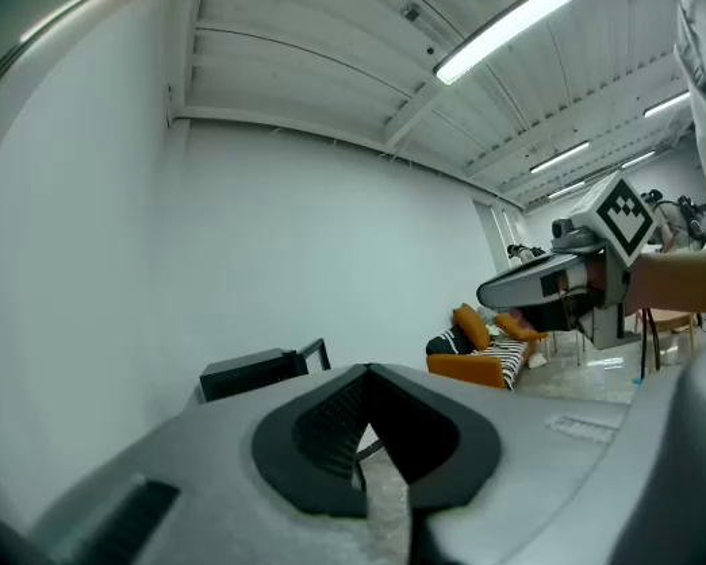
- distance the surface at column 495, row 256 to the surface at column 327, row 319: 341 cm.
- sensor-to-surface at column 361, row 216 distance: 168 cm.
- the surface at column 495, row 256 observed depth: 323 cm.
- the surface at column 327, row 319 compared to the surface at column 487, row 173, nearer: The surface at column 327, row 319.
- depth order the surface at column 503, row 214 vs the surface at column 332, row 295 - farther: The surface at column 503, row 214.
